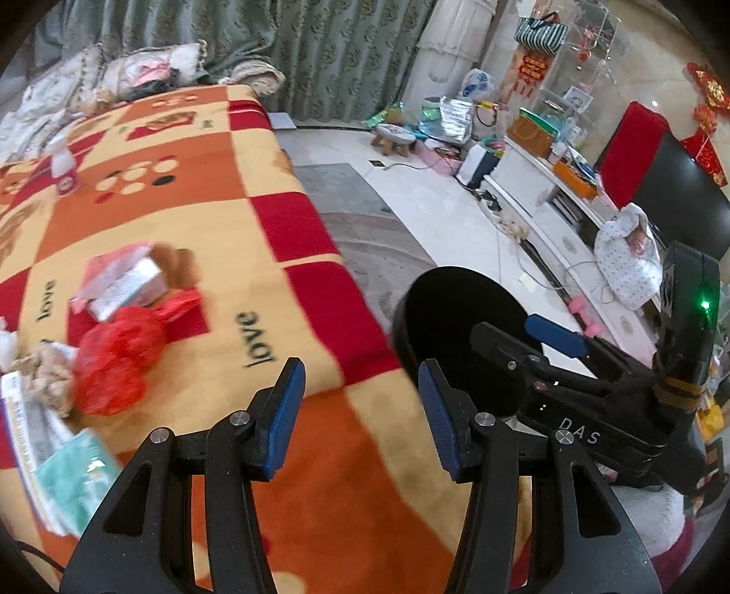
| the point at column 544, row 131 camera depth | 109.6 cm |
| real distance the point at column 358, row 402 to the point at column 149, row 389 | 16.3 cm |
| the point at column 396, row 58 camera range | 160.2 cm |
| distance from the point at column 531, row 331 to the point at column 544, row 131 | 155.3 cm |
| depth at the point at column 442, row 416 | 8.4 cm |
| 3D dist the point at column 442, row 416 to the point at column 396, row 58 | 246.4 cm |
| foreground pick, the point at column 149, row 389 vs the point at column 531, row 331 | the point at column 149, row 389 |
